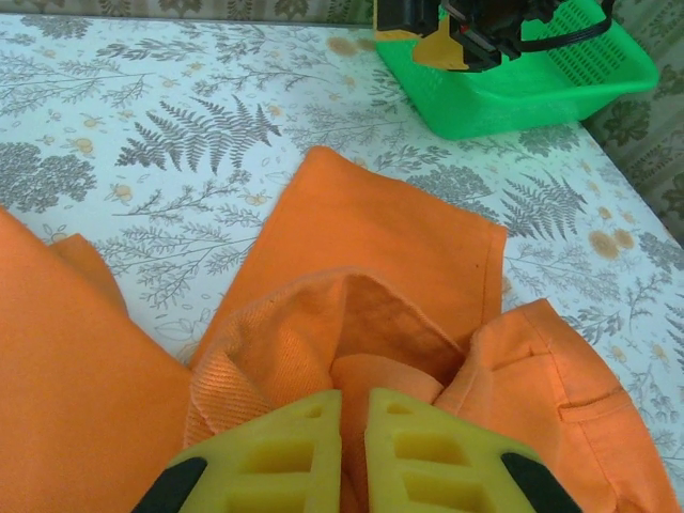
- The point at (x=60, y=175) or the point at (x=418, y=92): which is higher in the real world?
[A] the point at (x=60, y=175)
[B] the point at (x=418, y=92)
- B
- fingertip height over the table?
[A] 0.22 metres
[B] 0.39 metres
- A
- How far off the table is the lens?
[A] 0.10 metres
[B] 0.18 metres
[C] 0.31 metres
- C
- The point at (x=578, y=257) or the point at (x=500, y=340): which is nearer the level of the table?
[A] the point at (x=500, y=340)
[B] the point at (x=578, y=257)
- B
